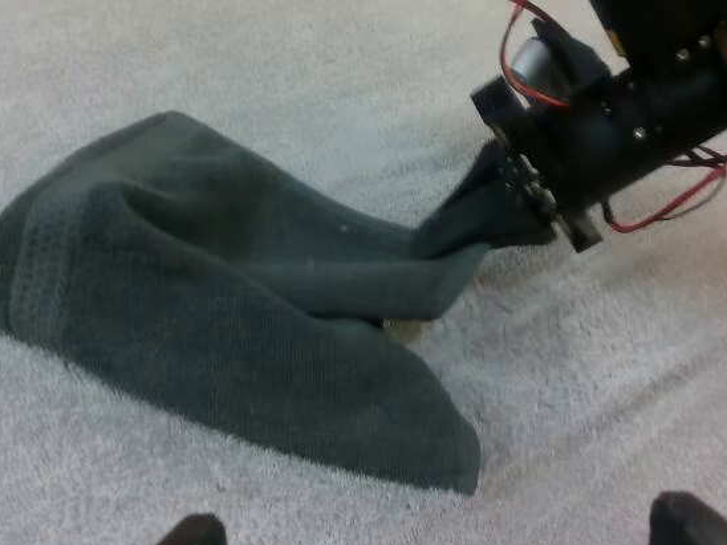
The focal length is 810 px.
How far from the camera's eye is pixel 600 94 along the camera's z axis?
1.063ft

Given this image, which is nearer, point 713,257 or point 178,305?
point 178,305

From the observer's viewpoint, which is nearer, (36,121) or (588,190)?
(588,190)

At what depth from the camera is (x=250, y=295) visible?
0.360m

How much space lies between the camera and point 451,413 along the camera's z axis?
378 millimetres

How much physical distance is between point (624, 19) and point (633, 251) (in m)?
0.226

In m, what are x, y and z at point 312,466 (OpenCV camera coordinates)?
(-0.024, 0.090, 0.379)

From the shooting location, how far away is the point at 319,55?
21.44 inches

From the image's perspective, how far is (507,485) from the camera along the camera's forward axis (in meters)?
0.396

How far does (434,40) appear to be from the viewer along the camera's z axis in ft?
1.896

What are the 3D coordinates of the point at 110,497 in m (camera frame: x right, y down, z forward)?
(-0.107, 0.096, 0.351)

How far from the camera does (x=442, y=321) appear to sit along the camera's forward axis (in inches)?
17.39

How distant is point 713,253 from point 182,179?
0.333 metres

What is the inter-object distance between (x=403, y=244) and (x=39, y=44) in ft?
0.861

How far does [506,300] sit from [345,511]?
155mm

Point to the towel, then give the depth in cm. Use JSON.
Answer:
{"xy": [218, 308], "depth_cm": 35.6}

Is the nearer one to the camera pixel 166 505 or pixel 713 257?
pixel 166 505

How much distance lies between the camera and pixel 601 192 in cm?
33.6
